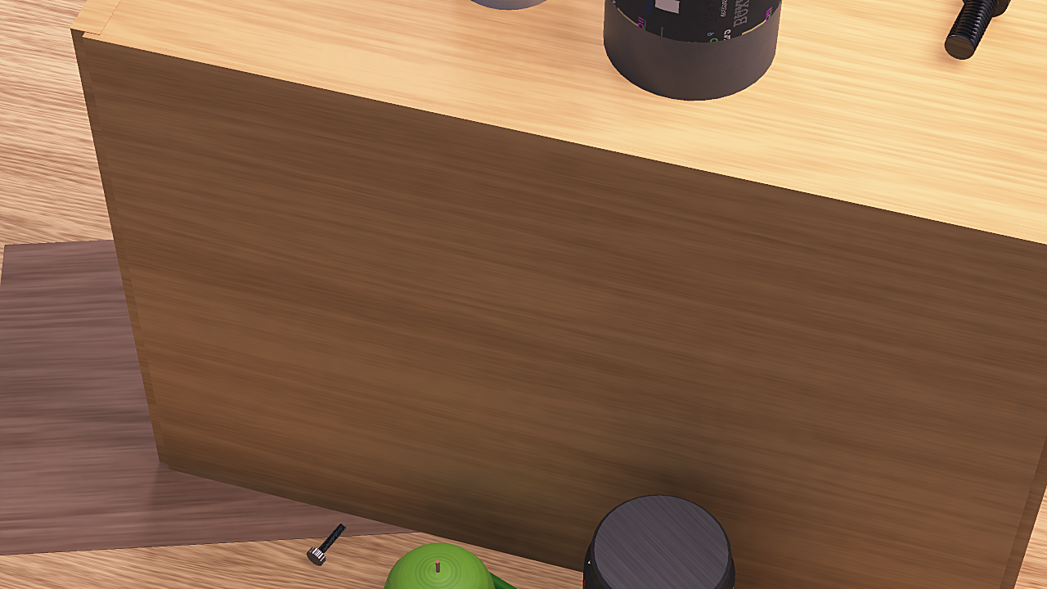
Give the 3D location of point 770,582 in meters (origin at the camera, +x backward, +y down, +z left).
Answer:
(-1.335, 0.170, -0.147)

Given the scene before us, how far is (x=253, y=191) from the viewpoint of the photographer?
3.929 feet

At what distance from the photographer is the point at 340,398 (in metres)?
1.320

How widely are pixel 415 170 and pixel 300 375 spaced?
214 mm

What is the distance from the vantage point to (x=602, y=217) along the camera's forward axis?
1133 mm

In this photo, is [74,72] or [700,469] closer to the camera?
[700,469]

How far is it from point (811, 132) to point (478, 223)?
0.591ft

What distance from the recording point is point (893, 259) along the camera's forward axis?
1.095 meters

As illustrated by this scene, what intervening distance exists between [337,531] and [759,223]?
414 mm

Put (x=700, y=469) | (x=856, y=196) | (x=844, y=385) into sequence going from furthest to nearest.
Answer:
(x=700, y=469)
(x=844, y=385)
(x=856, y=196)

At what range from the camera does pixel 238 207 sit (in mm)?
1212

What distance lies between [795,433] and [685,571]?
0.312 ft

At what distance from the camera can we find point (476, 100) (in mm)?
1116

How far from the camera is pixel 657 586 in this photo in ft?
3.985

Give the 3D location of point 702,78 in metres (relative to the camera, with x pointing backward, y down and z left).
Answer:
(-1.104, -0.106, -0.088)

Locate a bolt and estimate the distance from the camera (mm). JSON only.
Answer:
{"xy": [319, 552], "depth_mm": 1382}

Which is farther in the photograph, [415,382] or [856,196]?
[415,382]

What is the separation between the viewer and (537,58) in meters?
1.135
